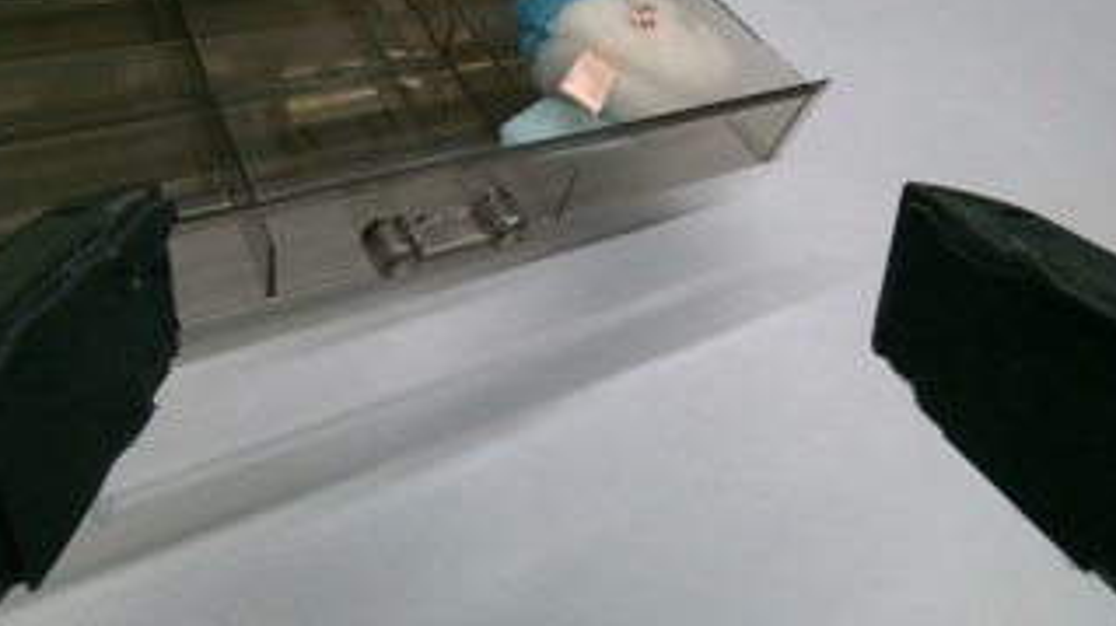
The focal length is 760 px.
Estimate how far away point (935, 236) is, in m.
0.08
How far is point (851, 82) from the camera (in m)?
0.32
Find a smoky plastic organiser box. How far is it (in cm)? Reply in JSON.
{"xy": [40, 43], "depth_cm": 23.8}
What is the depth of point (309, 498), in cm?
16.6
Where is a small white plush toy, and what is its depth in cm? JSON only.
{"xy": [627, 61], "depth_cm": 17.9}
